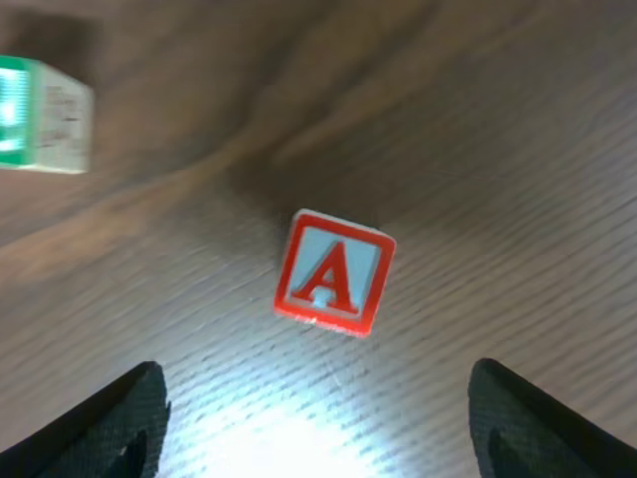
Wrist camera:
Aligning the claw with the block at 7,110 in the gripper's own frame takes 8.4 centimetres to the left and 5.4 centimetres up.
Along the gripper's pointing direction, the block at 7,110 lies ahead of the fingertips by 4.9 centimetres.
